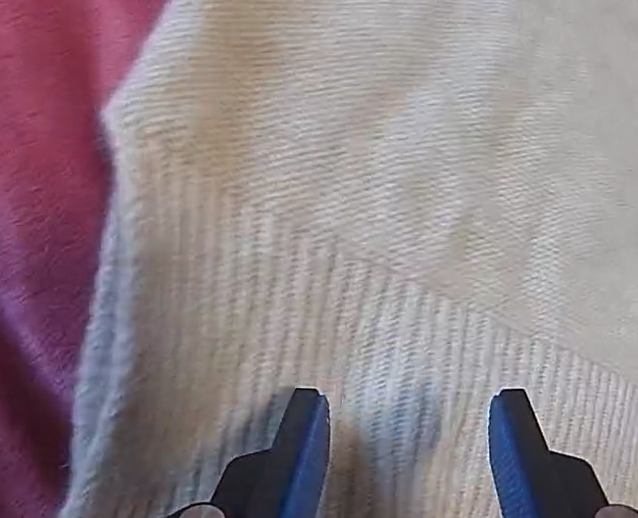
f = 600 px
Operator: Give the 3D distance separating point (251,297) and point (120,90).
Robot: Approximately 4.9 cm
Operator: need distance point (324,234) to point (182,478)
Robot: Approximately 5.8 cm
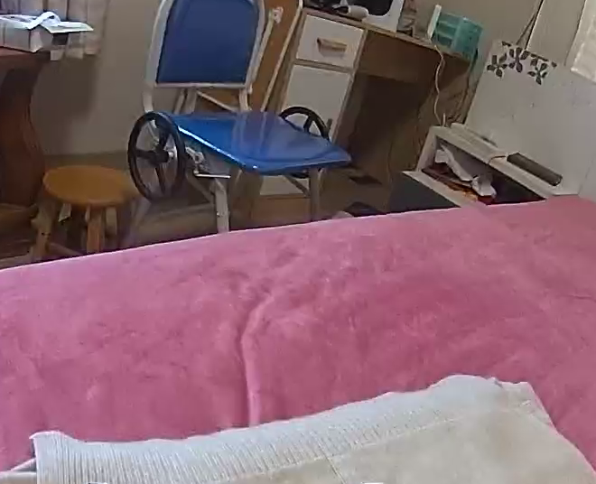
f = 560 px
Operator: Give the 3D distance separating point (61,178) and point (396,207).
Robot: Approximately 116.3 cm
Operator: need distance point (265,283) to point (4,217)
Robot: Approximately 92.2 cm
